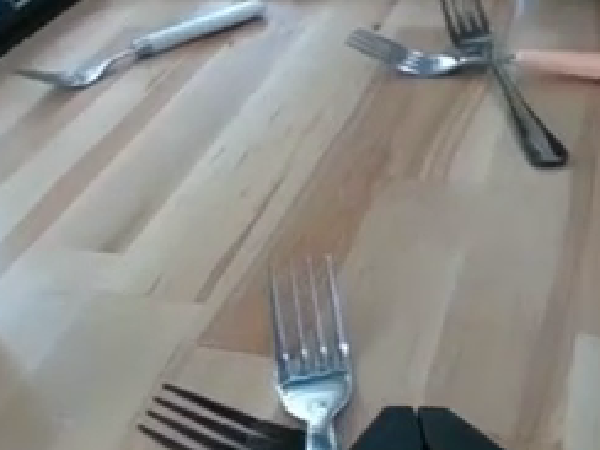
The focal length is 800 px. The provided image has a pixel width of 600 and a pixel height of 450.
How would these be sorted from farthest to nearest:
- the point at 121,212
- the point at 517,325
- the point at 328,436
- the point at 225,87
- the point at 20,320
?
the point at 225,87
the point at 121,212
the point at 20,320
the point at 517,325
the point at 328,436

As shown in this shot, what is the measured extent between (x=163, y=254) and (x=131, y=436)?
0.314 ft

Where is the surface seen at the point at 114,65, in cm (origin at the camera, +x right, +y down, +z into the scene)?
(-11.0, -9.4, 49.5)

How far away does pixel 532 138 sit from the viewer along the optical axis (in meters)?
0.366

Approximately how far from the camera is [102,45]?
52.7 centimetres

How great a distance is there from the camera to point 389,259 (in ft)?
0.998

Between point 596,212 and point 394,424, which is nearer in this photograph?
point 394,424

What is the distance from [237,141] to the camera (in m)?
0.399

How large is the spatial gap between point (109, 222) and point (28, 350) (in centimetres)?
7.9

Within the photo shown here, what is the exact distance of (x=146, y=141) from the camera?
0.410m

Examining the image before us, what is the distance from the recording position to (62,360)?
0.279 metres

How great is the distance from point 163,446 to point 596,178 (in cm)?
21.0

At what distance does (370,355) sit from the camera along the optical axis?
26.2 cm

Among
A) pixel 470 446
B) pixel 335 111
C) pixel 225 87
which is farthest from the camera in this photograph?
pixel 225 87

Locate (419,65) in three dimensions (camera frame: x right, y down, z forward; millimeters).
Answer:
(65, -86, 442)

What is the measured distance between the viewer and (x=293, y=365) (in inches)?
10.34

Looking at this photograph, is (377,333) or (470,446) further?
(377,333)

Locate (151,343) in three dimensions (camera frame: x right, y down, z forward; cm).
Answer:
(-5.2, 4.2, 28.1)

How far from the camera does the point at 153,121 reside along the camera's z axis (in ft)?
1.403

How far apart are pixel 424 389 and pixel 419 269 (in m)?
0.062

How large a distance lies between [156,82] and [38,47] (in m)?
0.115

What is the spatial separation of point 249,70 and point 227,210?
145mm
